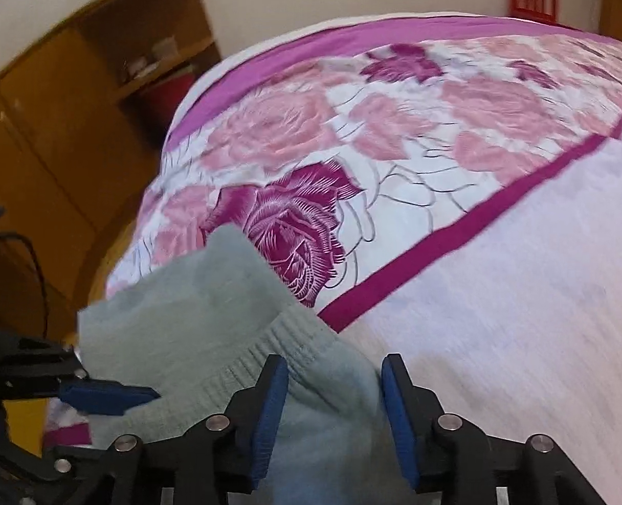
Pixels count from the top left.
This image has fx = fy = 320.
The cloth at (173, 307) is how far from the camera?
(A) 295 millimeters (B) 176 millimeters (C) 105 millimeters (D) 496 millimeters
B
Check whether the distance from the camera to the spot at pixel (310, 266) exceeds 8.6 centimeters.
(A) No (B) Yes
B
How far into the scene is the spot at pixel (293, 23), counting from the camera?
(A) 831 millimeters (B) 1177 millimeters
B
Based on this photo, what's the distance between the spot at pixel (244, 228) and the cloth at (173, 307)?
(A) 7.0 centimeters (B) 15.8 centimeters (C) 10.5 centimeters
A
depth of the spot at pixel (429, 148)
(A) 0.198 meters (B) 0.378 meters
A
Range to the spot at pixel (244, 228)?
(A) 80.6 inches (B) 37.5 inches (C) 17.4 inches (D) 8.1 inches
D
